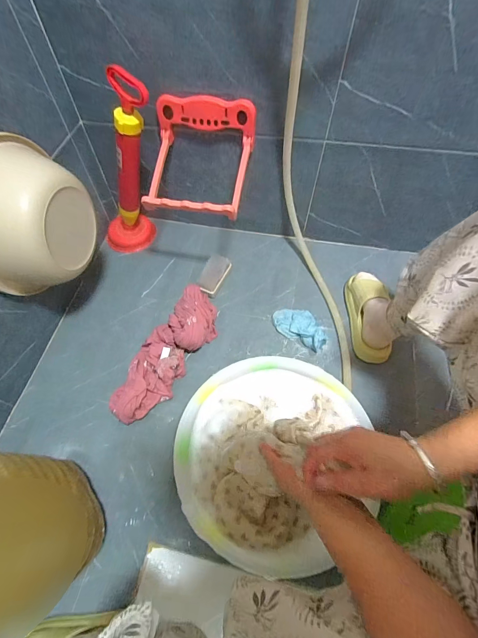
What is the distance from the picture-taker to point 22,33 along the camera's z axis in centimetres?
61.1

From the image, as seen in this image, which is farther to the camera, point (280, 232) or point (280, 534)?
point (280, 232)

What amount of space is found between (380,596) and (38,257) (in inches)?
27.65

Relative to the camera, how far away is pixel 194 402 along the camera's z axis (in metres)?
0.571

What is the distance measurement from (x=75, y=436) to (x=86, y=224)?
0.455 meters

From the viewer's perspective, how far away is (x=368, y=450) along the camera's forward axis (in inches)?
11.90

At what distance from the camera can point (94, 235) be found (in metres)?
0.652

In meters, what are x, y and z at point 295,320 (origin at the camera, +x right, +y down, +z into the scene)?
(0.141, 0.011, 0.782)

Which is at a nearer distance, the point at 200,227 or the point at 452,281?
the point at 452,281

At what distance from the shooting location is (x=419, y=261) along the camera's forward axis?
59.6 centimetres

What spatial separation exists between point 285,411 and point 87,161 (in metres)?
0.807

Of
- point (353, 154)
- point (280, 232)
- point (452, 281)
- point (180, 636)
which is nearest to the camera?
point (180, 636)

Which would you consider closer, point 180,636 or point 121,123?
point 180,636

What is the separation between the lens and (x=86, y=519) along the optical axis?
1.569ft

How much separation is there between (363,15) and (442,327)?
20.75 inches

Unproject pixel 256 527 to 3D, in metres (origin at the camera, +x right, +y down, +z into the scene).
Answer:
(0.027, 0.331, 0.456)

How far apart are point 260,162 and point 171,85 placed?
0.822ft

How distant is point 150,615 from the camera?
299 mm

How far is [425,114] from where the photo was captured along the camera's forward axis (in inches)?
25.50

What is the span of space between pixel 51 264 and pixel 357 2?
691mm

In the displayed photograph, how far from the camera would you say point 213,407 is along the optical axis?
1.906 feet

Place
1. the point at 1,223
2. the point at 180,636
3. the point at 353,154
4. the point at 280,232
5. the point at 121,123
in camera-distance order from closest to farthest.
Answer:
the point at 180,636 → the point at 1,223 → the point at 121,123 → the point at 353,154 → the point at 280,232

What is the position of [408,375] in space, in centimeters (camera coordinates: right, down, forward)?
(40.2, 14.3, 73.8)
